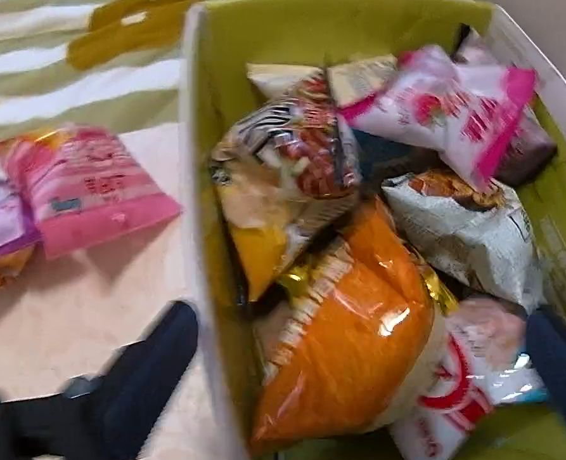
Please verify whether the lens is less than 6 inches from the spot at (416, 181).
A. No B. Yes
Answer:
A
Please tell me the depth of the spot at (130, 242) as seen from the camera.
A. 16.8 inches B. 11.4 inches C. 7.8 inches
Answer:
B
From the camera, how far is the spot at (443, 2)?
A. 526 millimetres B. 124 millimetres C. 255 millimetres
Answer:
C
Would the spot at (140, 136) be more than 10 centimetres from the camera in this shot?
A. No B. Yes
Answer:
B
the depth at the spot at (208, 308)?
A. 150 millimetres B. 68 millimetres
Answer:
A
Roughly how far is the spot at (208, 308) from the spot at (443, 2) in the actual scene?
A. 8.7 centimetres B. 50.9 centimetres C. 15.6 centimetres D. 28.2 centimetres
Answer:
D
